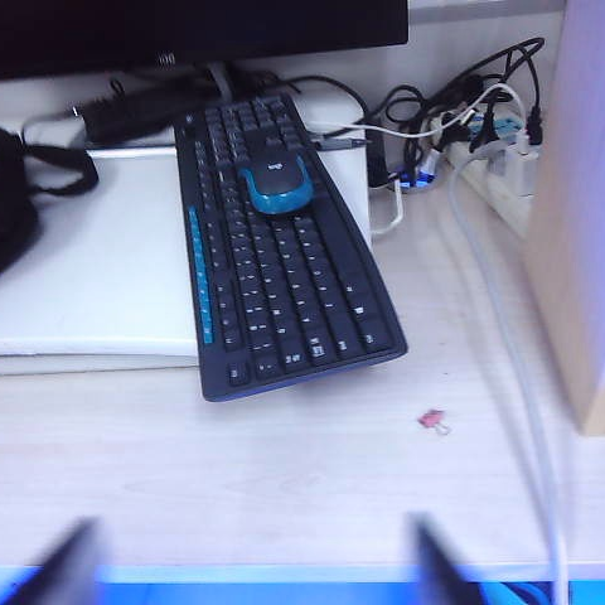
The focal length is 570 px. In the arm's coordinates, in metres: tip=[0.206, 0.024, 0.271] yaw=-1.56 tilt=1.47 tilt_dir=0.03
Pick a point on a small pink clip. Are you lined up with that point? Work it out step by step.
Small pink clip: pixel (431, 419)
Going straight down, the gripper lands: below the image
Offset right in the image ~ 0.060 m
Offset up in the image ~ 0.237 m
Image right, in the arm's axes = (cos(yaw), sin(yaw)) = (cos(-1.56), sin(-1.56)) = (0.011, -1.000)
Image up, in the arm's axes = (-sin(yaw), cos(yaw)) = (1.000, 0.011)
Move = offset right * image right + offset up * image up = 0.060 * (0.011, -1.000) + 0.237 * (1.000, 0.011) = (0.238, -0.057) m
Goal = tip + move = (0.206, 0.024) + (0.238, -0.057) = (0.444, -0.033) m
Distance to move = sqrt(0.238**2 + (-0.057)**2) = 0.245 m
Lined up (within 0.02 m)? 0.245 >= 0.02, so no
